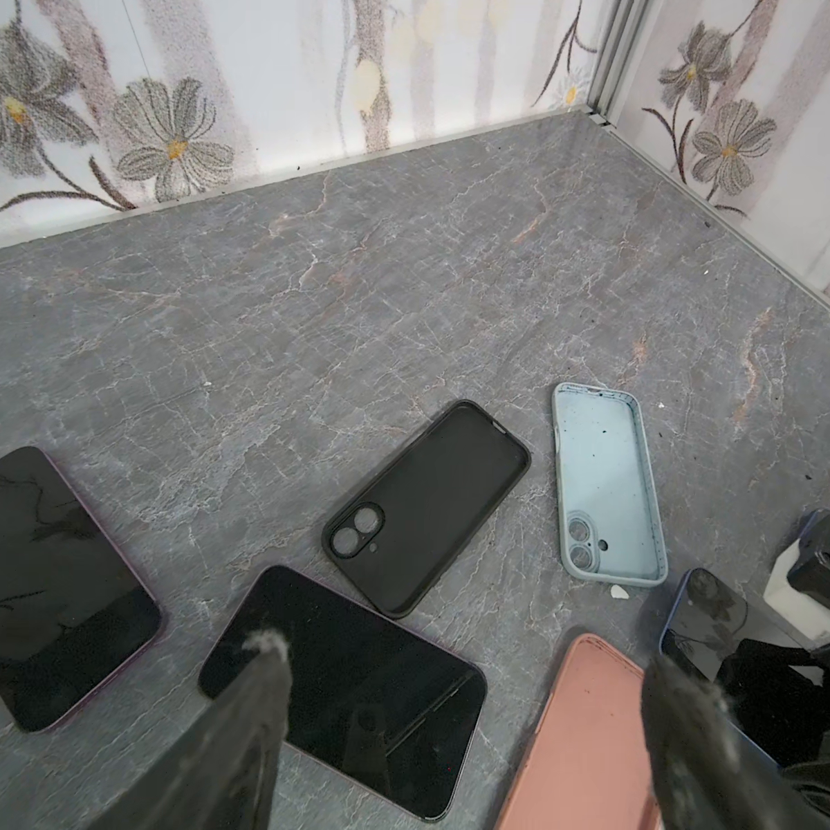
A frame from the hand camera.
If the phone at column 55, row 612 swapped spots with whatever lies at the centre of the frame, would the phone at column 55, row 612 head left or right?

Right.

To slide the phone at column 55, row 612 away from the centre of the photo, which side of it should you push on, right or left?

Right.

